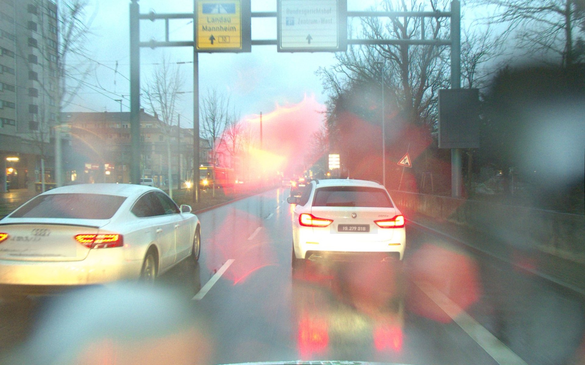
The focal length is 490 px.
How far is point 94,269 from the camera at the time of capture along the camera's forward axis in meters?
4.73

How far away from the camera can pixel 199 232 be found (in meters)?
8.44

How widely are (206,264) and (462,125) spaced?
11058 millimetres

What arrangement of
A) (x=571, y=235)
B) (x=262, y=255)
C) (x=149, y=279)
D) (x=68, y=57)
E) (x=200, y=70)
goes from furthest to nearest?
(x=200, y=70) > (x=68, y=57) > (x=571, y=235) > (x=262, y=255) > (x=149, y=279)

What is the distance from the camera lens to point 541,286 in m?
7.35

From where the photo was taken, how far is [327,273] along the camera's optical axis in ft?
23.0

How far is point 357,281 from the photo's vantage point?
701cm

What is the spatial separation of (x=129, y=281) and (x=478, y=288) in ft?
15.8

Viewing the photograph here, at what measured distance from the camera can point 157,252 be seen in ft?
20.2

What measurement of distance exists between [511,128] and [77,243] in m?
20.9

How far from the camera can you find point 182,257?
7493 mm

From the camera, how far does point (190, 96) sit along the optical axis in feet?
54.5

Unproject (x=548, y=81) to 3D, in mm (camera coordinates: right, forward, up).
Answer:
(7889, 15420, 2935)

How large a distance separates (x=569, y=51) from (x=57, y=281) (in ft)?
35.8

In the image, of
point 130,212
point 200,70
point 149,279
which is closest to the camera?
point 130,212

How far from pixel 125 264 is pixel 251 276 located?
7.57ft

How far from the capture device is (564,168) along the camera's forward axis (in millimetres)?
11782

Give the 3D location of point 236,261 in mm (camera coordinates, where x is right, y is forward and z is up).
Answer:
(-1101, 8897, -1410)

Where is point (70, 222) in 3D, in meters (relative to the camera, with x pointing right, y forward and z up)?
(-2.15, 4.66, -0.39)

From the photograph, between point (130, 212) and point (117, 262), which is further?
point (130, 212)

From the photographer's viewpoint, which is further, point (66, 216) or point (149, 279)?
point (149, 279)

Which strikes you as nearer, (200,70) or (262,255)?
(262,255)

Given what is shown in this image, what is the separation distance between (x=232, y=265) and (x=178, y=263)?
5.34 feet
